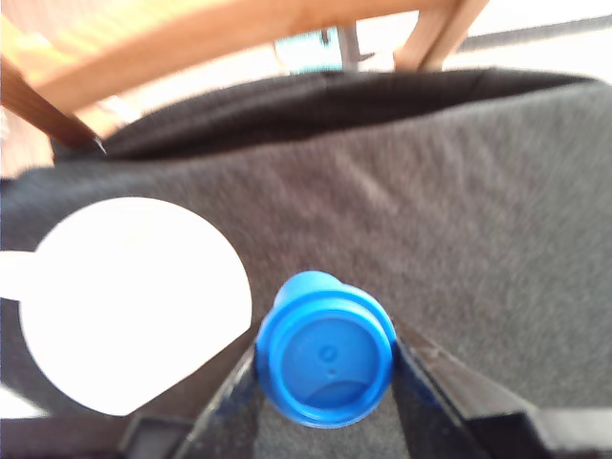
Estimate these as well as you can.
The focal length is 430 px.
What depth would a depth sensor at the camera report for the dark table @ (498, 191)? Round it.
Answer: roughly 27 cm
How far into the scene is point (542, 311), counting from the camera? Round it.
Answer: roughly 28 cm
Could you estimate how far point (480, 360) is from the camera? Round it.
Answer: roughly 27 cm
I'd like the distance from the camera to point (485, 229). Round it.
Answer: roughly 27 cm
